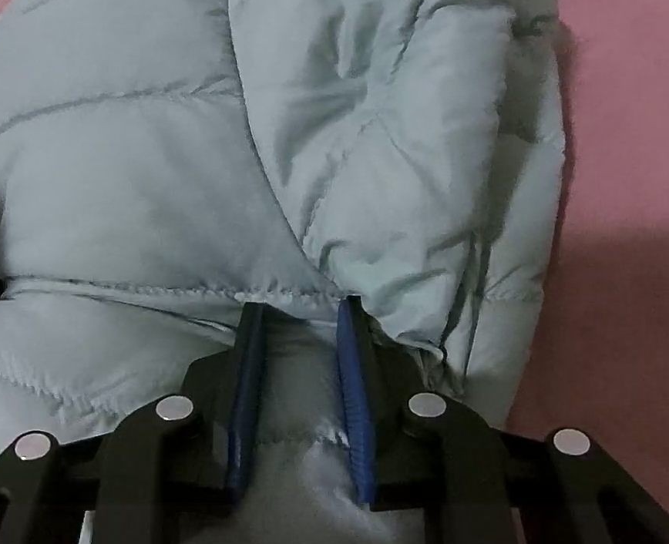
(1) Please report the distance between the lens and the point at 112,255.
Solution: 118 mm.
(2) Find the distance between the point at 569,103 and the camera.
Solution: 164 mm.
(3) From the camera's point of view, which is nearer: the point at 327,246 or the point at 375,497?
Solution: The point at 375,497.
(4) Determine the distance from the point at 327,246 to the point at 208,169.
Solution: 37 mm.
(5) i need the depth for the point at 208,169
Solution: 118 mm.
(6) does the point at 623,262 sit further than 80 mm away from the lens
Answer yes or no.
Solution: Yes.
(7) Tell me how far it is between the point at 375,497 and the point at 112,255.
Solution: 92 mm.
